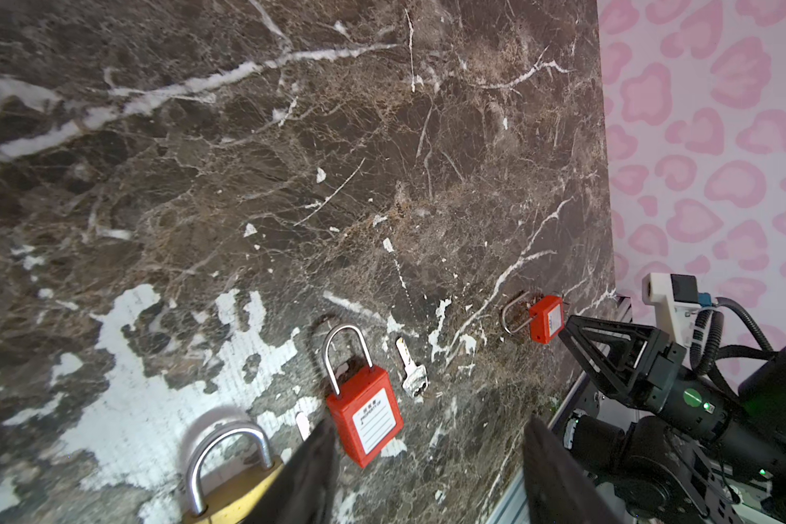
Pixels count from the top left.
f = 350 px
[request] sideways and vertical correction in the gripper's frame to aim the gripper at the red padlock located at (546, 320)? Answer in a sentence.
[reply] The alignment correction needed for the red padlock located at (546, 320) in the end effector's frame is 14.0 centimetres to the right and 16.8 centimetres down.
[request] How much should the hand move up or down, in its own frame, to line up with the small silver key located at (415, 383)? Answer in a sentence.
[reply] The up/down offset of the small silver key located at (415, 383) from the tool axis, in the end effector's frame, is 13.3 centimetres down.
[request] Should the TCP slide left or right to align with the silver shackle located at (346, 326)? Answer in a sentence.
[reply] With the gripper as reference, the silver shackle located at (346, 326) sits to the left.
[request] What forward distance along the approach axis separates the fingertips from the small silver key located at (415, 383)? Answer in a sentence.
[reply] Only counting the approach direction, the small silver key located at (415, 383) is forward of the fingertip plane by 14.0 centimetres.
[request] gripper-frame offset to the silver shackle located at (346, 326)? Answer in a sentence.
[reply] Measured from the fingertips in the tool frame, the silver shackle located at (346, 326) lies 5.0 centimetres to the left, 5.9 centimetres down and 11.5 centimetres forward.
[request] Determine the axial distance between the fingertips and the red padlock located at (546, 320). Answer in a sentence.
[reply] The approach depth from the fingertips to the red padlock located at (546, 320) is about 25.4 centimetres.
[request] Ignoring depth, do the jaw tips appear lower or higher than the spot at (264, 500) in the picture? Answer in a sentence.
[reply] The jaw tips are higher in the picture.
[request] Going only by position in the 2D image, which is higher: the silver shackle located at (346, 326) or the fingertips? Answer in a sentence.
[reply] The silver shackle located at (346, 326) is higher in the 2D image.
